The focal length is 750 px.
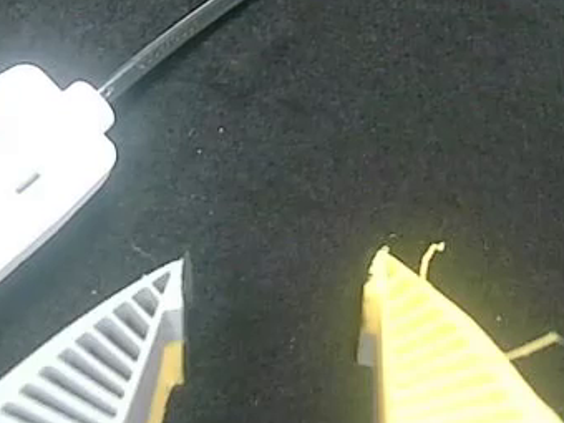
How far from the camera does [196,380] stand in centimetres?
16.2

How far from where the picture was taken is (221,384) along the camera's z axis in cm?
16.4

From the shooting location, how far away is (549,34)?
21.9 cm

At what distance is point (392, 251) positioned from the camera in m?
0.186

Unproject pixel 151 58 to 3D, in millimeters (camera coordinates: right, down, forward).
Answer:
(-28, -33, 161)

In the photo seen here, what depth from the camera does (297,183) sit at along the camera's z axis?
17.7 centimetres

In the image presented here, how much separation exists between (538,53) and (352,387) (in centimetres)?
11.0

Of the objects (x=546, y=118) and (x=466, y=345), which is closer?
(x=466, y=345)

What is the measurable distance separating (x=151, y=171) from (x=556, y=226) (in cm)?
11.5

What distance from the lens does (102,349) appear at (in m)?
0.108

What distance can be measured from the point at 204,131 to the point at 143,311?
0.061m

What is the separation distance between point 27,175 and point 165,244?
3.7 centimetres

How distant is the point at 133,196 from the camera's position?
6.25 inches

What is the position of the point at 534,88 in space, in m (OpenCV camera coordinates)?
(0.071, -0.035, 0.214)

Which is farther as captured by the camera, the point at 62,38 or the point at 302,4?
the point at 302,4

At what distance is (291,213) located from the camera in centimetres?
17.5

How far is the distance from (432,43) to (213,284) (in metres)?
0.090

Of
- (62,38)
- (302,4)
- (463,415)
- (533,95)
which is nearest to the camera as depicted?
(463,415)

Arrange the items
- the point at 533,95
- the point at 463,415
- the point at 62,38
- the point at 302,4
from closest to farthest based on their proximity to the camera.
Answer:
1. the point at 463,415
2. the point at 62,38
3. the point at 302,4
4. the point at 533,95

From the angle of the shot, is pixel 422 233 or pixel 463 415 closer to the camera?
pixel 463 415

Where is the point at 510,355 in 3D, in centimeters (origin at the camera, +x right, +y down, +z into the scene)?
(5.8, 3.6, 19.5)

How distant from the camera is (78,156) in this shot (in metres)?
0.138

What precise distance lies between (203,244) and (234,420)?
3.8 cm
